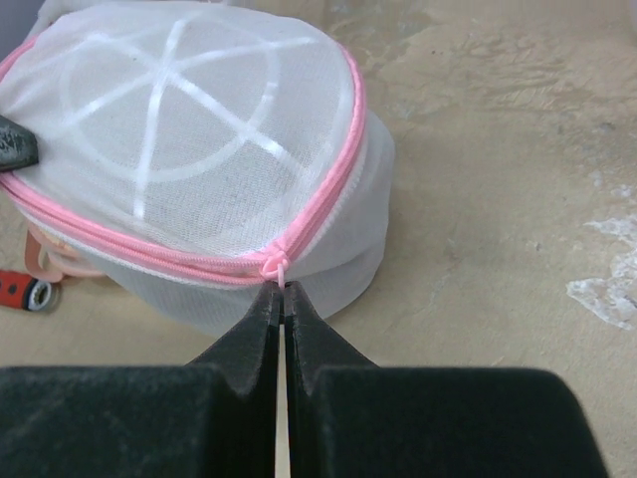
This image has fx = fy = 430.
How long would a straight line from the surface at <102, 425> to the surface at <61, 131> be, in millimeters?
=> 171mm.
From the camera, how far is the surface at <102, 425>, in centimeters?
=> 3.0cm.
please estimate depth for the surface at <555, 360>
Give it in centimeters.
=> 22.5cm.
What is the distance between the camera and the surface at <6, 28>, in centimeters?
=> 63.0cm.
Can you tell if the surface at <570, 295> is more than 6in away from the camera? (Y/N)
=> Y.
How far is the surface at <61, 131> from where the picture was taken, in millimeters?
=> 166mm.
